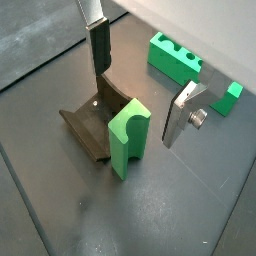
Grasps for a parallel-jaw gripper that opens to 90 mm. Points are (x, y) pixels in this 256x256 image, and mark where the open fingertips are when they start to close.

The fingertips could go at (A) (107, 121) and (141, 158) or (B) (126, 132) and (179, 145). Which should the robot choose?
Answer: A

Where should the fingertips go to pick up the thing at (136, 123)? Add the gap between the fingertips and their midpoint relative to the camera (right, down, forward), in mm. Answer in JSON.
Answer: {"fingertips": [[102, 130], [154, 140]], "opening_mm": 85, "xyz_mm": [5, 9, 255]}

